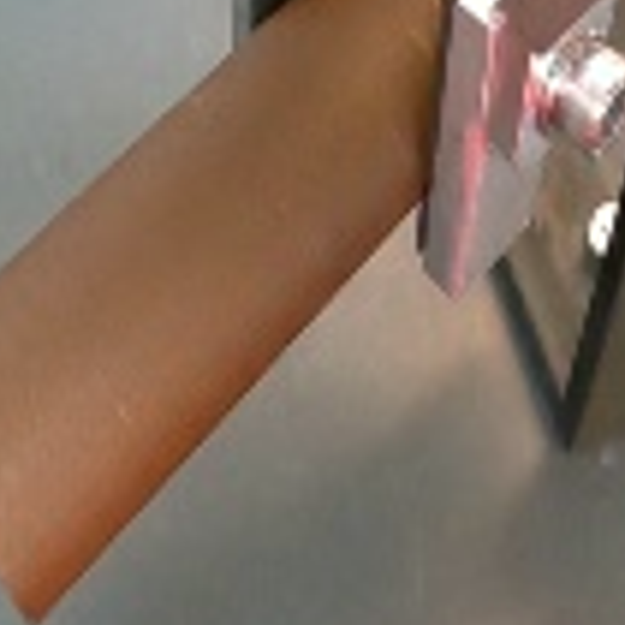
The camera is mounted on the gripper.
Input: Give the pixel coordinates of the rod.
Output: (264, 270)
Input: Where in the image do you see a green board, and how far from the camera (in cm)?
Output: no green board visible
